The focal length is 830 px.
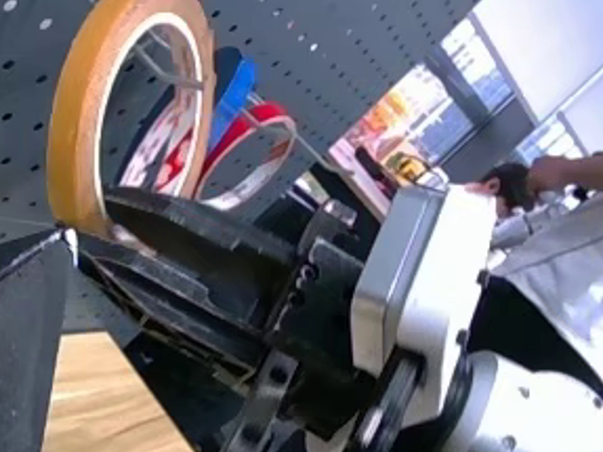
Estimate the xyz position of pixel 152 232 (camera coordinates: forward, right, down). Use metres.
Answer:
(0.254, -0.046, 0.002)

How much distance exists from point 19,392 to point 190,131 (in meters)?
0.274

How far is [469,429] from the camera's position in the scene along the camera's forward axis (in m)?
0.270

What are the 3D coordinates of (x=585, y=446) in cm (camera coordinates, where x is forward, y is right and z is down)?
(28.4, 9.6, 7.5)

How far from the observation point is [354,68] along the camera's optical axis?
2.090 ft

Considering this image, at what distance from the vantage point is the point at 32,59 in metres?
0.351

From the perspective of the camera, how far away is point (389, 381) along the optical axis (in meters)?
0.217

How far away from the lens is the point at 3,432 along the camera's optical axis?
81 millimetres

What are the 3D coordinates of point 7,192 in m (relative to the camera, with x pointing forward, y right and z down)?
(0.416, -0.148, -0.017)

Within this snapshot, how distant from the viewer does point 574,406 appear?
29.2 cm

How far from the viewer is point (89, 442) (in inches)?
21.24

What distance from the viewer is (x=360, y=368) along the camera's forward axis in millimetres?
239

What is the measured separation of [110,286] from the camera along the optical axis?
255mm

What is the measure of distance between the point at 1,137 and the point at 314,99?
0.308 metres
